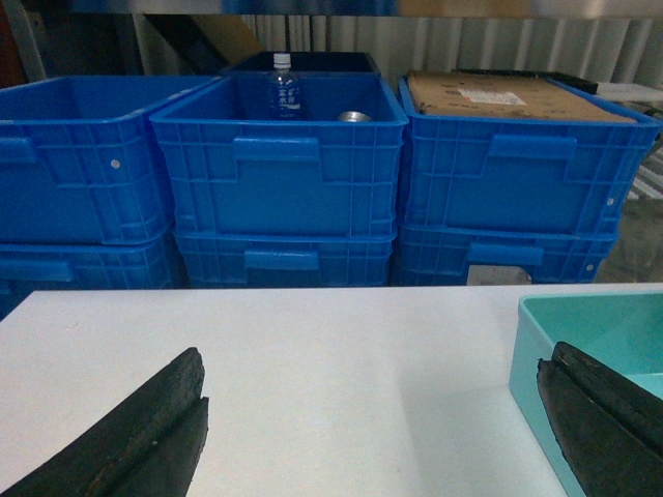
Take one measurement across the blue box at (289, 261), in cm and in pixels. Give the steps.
Physical size ≈ 29.2 cm
Edges: (184, 260), (387, 262)
Size in pixels = √((387 − 184)² + (262 − 260)²) = 203 px
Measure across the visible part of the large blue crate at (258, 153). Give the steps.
Physical size ≈ 29.0 cm
Edges: (164, 153), (398, 155)
Size in pixels = √((398 − 164)² + (155 − 153)²) = 234 px
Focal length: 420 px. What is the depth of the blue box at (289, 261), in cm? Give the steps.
Distance = focal length × physical size ÷ size in pixels = 420 × 29.2 ÷ 203 = 60.4 cm
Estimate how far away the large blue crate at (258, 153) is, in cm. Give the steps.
Distance = focal length × physical size ÷ size in pixels = 420 × 29.0 ÷ 234 = 52.1 cm
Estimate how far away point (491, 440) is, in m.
0.37
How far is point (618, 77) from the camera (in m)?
1.96
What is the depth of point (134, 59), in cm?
105.8
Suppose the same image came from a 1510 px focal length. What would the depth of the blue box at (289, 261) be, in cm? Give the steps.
Distance = focal length × physical size ÷ size in pixels = 1510 × 29.2 ÷ 203 = 217.2 cm
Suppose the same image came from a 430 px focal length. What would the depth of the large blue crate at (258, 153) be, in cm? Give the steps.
Distance = focal length × physical size ÷ size in pixels = 430 × 29.0 ÷ 234 = 53.3 cm
